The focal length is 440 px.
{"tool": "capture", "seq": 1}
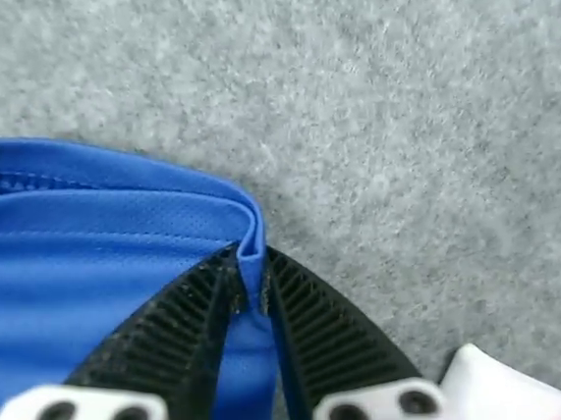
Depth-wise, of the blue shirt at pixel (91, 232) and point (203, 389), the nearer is point (203, 389).
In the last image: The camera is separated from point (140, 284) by 4.8 inches.
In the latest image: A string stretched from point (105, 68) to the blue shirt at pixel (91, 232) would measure 1.7 inches.
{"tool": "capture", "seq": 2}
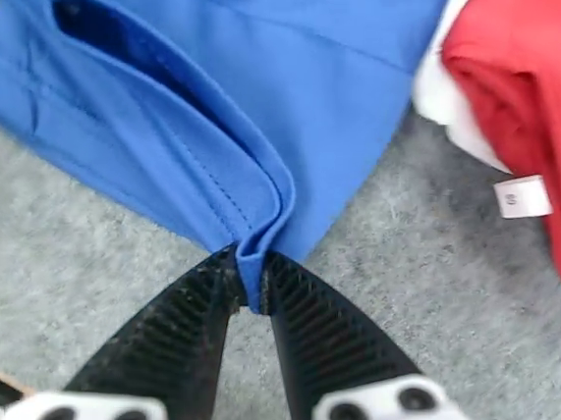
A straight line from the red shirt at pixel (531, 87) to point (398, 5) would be 2.2 inches long.
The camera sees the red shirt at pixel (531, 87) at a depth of 4.6 inches.
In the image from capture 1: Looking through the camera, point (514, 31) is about 5.0 inches away.
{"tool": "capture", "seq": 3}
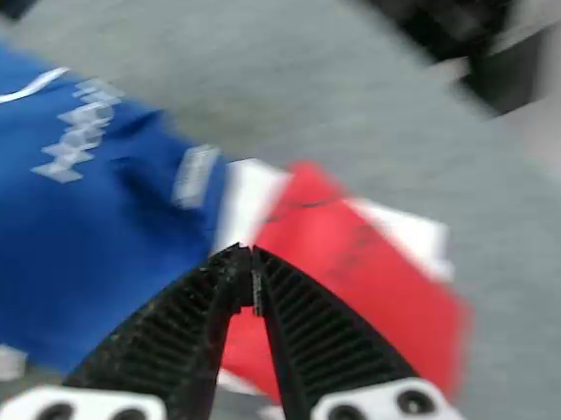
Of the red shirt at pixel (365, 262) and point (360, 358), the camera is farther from the red shirt at pixel (365, 262).
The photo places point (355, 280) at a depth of 10.9 inches.
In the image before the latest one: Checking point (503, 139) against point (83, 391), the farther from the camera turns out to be point (503, 139).
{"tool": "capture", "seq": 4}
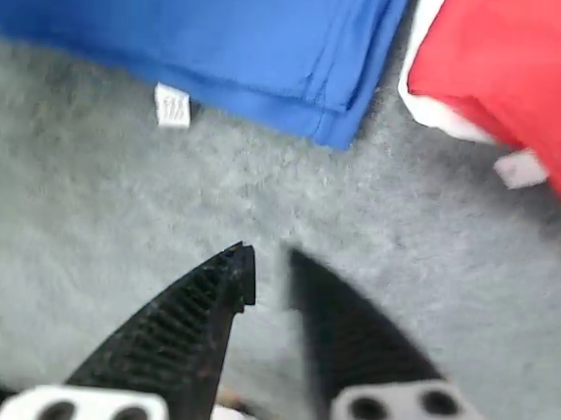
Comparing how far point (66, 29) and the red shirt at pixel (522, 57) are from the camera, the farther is point (66, 29).
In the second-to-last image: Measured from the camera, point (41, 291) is 9.3 inches away.
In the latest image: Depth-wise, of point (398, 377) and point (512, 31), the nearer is point (398, 377).
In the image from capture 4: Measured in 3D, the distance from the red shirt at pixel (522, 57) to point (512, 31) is 0.4 inches.
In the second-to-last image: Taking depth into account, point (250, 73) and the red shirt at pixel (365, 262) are 6.3 inches apart.
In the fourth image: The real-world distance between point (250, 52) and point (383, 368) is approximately 5.7 inches.
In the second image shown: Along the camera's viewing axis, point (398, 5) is 5.8 inches out.
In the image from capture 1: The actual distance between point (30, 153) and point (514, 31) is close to 5.3 inches.
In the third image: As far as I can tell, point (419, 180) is 14.2 inches from the camera.
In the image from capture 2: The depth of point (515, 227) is 7.7 inches.
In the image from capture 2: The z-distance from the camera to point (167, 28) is 5.6 inches.
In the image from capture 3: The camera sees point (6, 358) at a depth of 9.5 inches.
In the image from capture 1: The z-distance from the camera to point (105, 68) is 4.6 inches.
